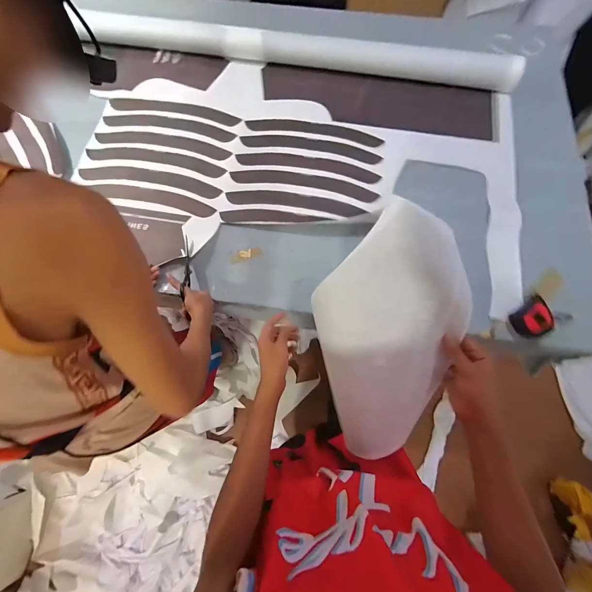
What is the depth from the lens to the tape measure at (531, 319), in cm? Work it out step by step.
Edge pixels: (514, 332), (548, 307)
Physical size parallel to the image plane ~ 10.6 cm
Size in pixels = sqrt((548 - 514)**2 + (332 - 307)**2) = 42 px
Focal length ~ 290 px
Distance = focal length * physical size / size in pixels = 290 * 10.6 / 42 = 73.2 cm
